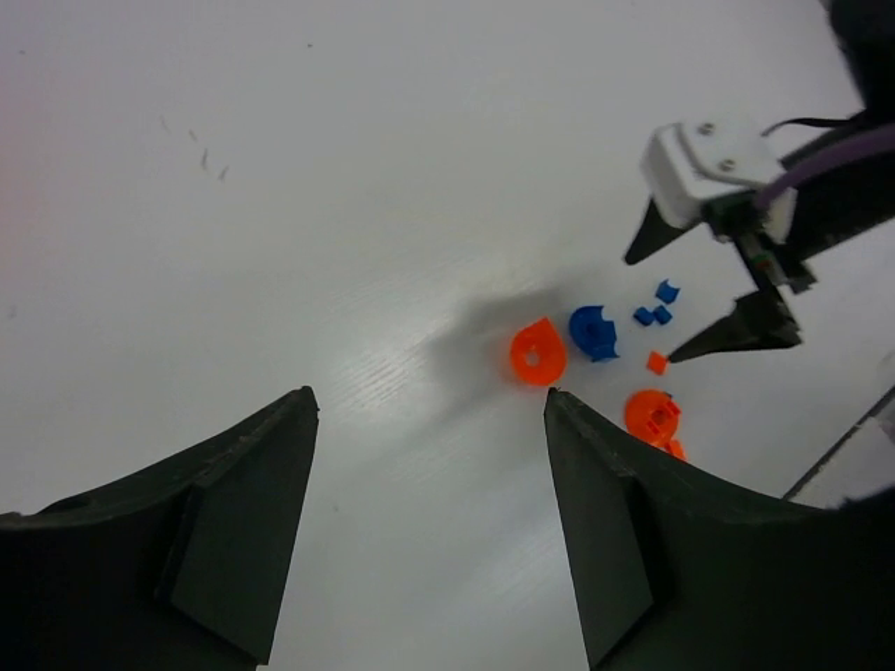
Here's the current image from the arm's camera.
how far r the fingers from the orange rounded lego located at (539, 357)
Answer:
299mm.
